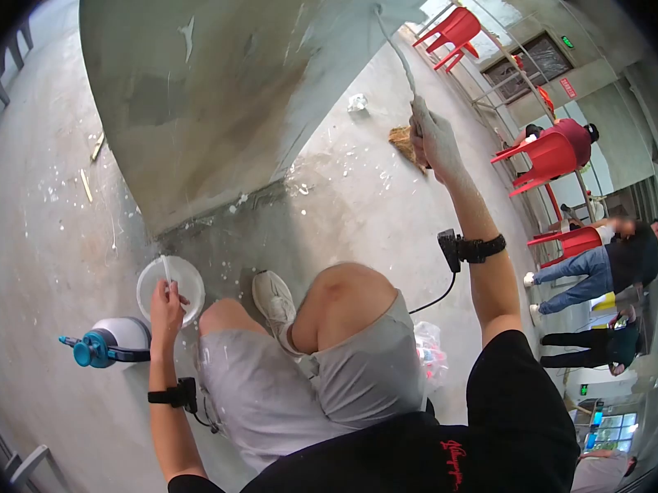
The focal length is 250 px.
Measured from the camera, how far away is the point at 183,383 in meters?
0.35

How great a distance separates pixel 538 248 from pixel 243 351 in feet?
10.33

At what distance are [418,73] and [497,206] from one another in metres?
1.45

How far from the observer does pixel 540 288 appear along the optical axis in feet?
6.99

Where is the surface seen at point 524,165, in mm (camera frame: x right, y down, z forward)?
(2638, -1140, 2539)

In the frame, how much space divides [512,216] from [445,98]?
131.0 centimetres

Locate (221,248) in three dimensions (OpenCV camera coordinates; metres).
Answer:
(-0.329, 0.004, 0.729)

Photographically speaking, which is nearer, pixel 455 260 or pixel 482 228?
pixel 482 228

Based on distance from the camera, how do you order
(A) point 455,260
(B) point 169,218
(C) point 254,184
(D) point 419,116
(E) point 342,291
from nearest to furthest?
(E) point 342,291 → (D) point 419,116 → (A) point 455,260 → (B) point 169,218 → (C) point 254,184

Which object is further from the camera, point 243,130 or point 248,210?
point 248,210

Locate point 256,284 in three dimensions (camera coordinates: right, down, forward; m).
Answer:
(-0.213, 0.110, 0.718)

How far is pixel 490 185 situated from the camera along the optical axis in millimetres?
1885

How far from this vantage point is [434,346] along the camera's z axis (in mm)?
947

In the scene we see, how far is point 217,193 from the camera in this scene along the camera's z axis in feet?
2.18

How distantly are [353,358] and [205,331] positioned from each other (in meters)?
0.31

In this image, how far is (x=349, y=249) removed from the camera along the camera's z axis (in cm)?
95.0

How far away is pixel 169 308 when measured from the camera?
1.248 ft

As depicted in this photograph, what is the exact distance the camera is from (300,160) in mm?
957

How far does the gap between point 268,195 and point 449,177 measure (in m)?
0.66

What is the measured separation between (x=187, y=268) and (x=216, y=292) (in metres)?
0.14

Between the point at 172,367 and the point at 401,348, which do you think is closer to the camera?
the point at 401,348

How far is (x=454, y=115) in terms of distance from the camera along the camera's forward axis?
6.124ft

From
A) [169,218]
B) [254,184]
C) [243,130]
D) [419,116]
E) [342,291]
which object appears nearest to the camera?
[342,291]
